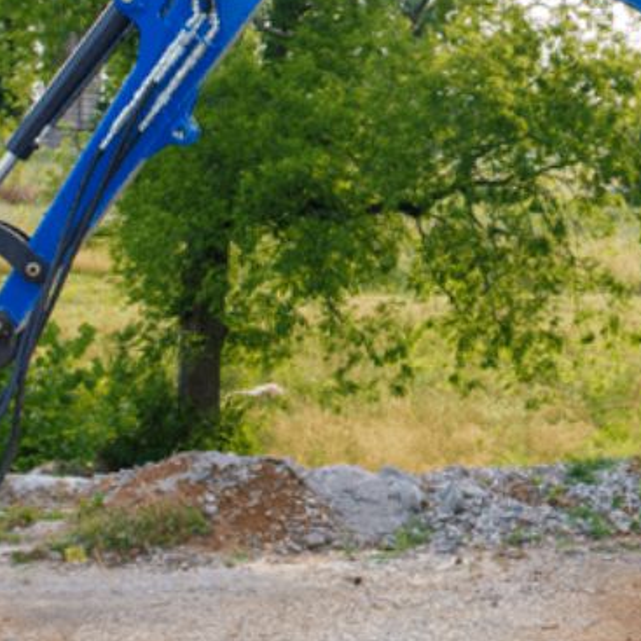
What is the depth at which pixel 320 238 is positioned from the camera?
15559mm

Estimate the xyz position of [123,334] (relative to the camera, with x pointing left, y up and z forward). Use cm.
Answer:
(177, -12, 1685)

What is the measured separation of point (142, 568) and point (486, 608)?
2.05 m

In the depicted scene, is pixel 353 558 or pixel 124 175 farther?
pixel 353 558

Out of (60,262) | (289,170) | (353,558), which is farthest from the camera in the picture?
(289,170)

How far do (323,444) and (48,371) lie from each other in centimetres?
286

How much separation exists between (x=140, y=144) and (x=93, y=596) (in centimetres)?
242

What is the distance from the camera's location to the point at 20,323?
8.17 meters

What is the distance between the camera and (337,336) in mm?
16387

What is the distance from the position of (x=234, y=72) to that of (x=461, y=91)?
190 centimetres

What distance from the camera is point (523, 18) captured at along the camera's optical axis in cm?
1606

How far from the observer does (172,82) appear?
8192 mm

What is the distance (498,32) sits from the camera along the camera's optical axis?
1601 centimetres

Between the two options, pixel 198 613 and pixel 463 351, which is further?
pixel 463 351

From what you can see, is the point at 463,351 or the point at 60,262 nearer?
the point at 60,262

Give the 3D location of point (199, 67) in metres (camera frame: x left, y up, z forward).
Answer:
(0.53, 1.11, 8.19)

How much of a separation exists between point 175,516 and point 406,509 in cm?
140

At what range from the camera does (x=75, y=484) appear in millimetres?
11820

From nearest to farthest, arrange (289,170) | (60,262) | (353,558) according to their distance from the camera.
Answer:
(60,262) < (353,558) < (289,170)

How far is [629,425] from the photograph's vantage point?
63.6ft

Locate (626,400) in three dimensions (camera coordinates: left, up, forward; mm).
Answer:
(-3391, -890, 20738)

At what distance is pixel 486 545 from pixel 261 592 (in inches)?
64.3

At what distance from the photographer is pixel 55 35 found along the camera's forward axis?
52.9 ft
